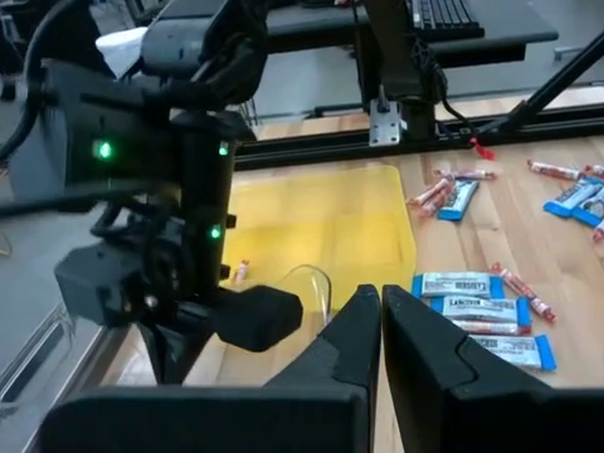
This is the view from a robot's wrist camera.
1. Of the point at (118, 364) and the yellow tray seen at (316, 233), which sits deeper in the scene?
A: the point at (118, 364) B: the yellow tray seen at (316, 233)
B
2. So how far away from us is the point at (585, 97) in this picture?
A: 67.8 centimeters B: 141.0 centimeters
A
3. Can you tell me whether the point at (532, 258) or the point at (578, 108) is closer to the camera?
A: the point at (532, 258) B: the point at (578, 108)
A
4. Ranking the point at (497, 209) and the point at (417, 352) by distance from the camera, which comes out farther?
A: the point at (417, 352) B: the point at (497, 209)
B
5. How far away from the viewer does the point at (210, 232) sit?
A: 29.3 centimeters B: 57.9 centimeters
A
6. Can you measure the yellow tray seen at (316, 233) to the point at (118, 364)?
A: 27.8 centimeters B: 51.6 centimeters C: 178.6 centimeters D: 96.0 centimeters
A
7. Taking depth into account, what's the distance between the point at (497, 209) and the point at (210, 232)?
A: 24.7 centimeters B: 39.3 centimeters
B
